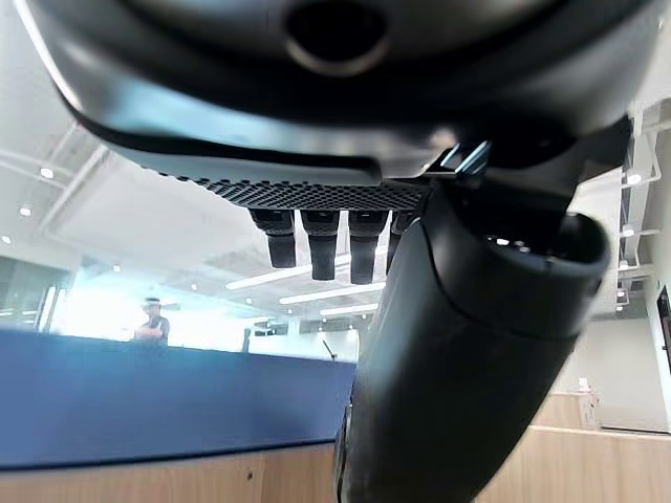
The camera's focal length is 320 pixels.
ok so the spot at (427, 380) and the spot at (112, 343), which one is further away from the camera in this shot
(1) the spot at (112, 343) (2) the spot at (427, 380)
1
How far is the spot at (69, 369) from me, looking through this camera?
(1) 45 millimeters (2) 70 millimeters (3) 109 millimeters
3
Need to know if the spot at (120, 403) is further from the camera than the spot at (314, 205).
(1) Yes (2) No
1
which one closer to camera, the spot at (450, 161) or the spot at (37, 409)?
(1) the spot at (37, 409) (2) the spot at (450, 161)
2
